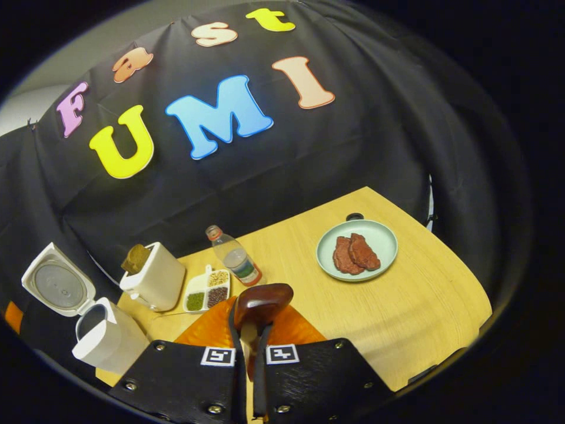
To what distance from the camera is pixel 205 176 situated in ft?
2.232

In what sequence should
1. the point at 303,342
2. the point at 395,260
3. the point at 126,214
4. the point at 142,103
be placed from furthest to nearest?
the point at 126,214, the point at 142,103, the point at 395,260, the point at 303,342

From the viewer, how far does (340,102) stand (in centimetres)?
62.0

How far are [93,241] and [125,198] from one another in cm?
35.9

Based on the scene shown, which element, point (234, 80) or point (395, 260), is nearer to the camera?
point (395, 260)

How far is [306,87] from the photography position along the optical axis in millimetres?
587

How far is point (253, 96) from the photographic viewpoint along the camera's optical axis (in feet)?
1.913

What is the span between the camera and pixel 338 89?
1.957ft

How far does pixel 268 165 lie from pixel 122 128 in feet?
2.191

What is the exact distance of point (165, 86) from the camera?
488 mm

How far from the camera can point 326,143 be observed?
692 millimetres

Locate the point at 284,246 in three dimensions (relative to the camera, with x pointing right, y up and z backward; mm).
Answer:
(8, -116, -558)

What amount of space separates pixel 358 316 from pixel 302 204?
56.9cm

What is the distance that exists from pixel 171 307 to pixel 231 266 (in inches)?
11.83

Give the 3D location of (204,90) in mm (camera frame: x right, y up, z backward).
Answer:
(-269, 535, -539)

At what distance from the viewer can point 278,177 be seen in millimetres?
730

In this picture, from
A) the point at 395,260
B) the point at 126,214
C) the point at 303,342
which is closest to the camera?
the point at 303,342

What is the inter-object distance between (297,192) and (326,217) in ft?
0.680

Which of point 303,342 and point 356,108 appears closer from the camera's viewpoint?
point 303,342

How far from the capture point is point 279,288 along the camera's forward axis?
92 millimetres

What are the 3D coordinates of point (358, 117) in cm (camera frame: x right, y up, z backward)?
(33.5, 43.6, -65.1)

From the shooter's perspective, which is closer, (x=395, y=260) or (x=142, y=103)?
(x=395, y=260)

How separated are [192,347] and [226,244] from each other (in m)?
0.321
